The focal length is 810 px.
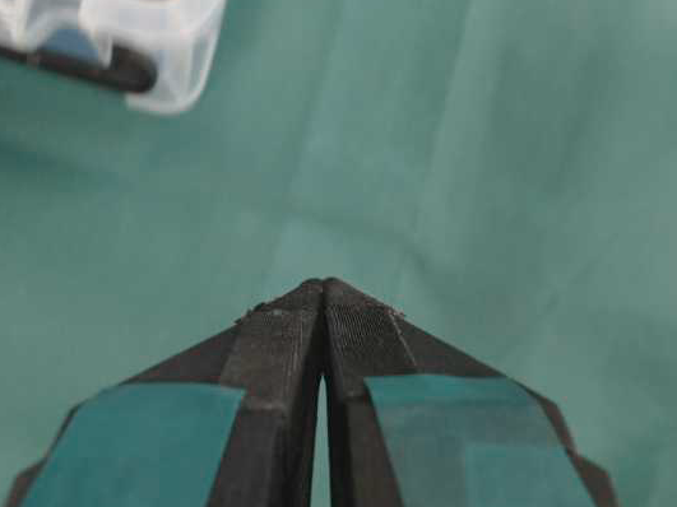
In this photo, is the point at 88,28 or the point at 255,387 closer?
the point at 255,387

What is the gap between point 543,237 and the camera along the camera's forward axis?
0.48 metres

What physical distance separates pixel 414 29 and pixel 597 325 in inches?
8.11

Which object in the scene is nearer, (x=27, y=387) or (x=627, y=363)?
(x=27, y=387)

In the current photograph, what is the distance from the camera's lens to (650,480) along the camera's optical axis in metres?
0.50

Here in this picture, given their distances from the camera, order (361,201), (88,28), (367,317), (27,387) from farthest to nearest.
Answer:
1. (361,201)
2. (27,387)
3. (88,28)
4. (367,317)

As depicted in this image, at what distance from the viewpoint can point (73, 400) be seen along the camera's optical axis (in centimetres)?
42.5

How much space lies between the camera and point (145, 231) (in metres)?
0.43

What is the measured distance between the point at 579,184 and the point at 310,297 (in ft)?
1.23

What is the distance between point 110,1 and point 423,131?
24.1cm

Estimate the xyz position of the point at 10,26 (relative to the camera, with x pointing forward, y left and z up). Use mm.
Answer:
(260, 106, 74)

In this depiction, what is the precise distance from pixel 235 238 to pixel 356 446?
1.182ft

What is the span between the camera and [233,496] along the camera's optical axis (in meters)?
0.08

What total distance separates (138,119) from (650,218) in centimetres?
30.9

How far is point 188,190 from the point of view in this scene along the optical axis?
44.0 cm

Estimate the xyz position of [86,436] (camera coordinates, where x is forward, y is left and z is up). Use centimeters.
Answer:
(8.2, 2.6, -1.9)

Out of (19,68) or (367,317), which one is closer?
(367,317)

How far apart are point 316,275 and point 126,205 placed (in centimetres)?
11.1

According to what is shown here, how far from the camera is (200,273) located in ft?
1.45

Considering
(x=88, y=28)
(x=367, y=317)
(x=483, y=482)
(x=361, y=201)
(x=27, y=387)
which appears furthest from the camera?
(x=361, y=201)

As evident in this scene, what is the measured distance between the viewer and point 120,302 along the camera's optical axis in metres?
0.43

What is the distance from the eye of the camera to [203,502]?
0.245ft

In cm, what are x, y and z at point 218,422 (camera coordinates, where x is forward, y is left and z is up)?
(9.1, 1.4, -1.9)
